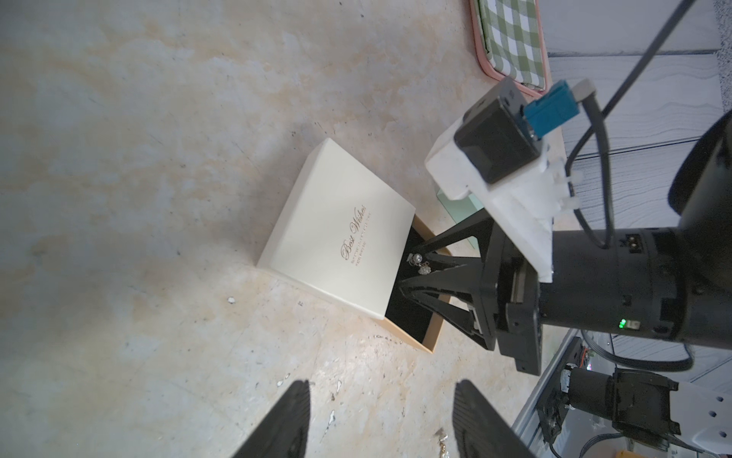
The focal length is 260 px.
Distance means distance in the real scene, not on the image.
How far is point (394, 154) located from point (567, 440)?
550mm

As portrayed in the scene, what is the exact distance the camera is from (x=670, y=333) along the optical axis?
119 millimetres

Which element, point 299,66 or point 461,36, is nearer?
point 299,66

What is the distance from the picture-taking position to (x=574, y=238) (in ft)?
0.485

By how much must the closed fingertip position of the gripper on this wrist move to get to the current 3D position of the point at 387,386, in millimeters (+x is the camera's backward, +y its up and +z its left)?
(-137, -71, -11)

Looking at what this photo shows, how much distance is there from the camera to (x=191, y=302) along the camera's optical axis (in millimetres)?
152

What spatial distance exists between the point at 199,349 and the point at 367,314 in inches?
4.14

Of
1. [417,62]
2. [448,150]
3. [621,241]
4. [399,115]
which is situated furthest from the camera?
[417,62]

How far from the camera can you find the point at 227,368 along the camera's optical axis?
160 millimetres

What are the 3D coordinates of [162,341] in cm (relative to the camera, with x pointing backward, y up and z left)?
(-14.3, -5.2, 11.9)

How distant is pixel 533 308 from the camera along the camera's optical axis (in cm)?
12.8

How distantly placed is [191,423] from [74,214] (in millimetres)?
121

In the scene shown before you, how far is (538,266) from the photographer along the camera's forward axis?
0.435ft

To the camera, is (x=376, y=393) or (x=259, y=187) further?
(x=376, y=393)

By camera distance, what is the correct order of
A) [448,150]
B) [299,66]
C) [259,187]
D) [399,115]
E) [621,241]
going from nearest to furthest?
[448,150], [621,241], [259,187], [299,66], [399,115]

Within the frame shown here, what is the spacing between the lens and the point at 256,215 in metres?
0.177

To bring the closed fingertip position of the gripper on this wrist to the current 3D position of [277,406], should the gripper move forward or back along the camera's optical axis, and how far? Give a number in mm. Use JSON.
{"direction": "back", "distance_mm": 18}

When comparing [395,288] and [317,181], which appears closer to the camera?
[317,181]

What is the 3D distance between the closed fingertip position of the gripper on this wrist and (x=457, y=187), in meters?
0.088

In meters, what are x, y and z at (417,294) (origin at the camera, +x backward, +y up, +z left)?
(-0.198, -0.038, -0.033)

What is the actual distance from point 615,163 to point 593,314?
59.7 centimetres

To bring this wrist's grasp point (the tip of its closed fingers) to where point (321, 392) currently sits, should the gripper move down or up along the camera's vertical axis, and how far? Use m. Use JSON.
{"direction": "down", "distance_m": 0.056}

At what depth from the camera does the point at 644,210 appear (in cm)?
54.1

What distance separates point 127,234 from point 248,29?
152mm

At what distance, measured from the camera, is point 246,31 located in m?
0.183

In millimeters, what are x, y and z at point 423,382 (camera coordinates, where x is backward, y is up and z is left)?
(-259, -132, -49)

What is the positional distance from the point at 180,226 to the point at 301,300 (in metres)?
0.088
